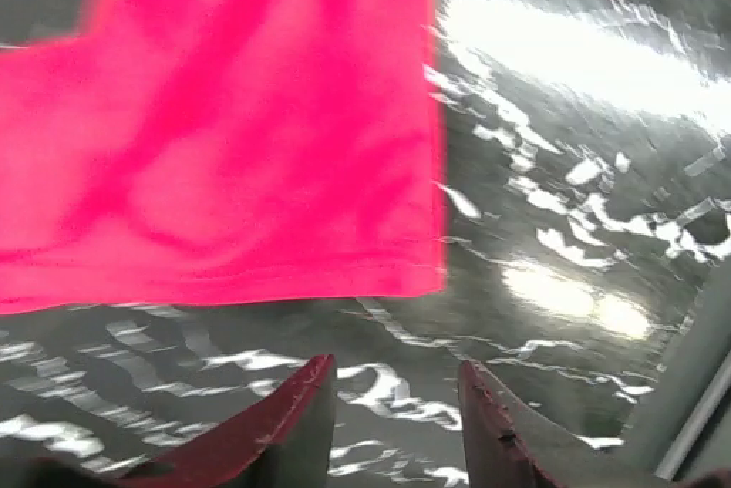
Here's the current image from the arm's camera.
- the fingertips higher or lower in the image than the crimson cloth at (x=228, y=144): lower
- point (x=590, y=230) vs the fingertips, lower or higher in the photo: higher
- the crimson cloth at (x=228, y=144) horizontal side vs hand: left
